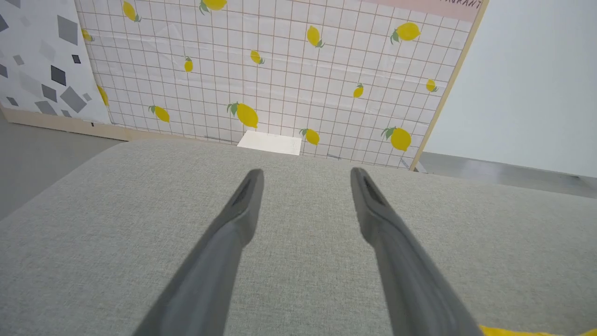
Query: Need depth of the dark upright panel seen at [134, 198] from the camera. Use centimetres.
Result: not found
